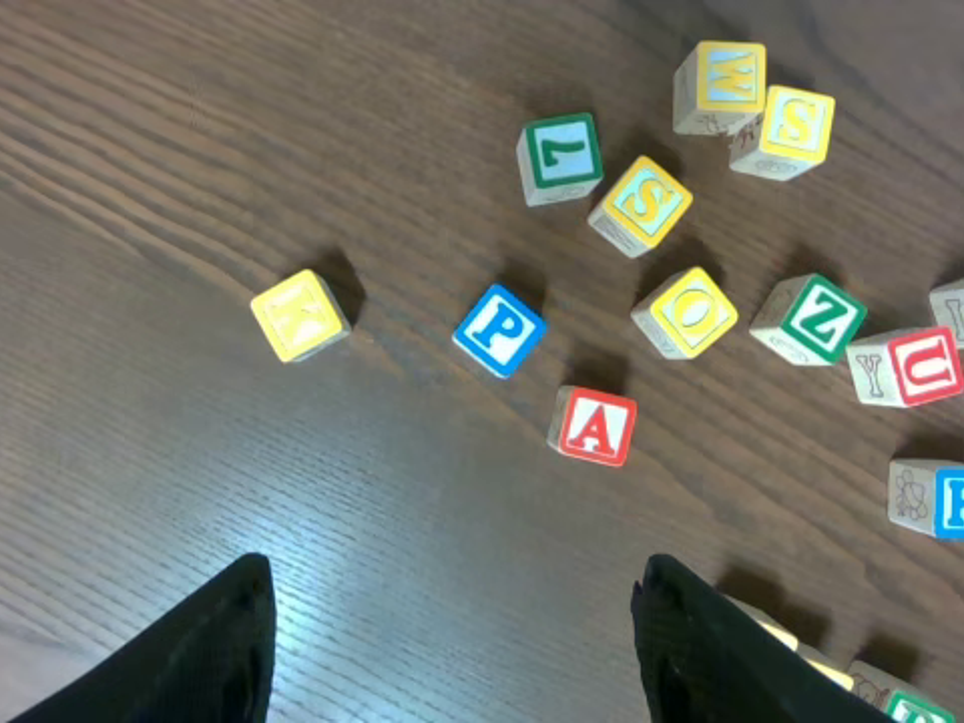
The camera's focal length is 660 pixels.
gap fingertips the yellow cube at 296,310: 20.0 centimetres
side shift to align with the green-lettered cube at 810,318: right: 15.6 centimetres
fingertip-to-yellow block at 693,312 lateral offset: right: 10.4 centimetres
forward gripper travel left to the yellow block at 693,312: 19.0 centimetres
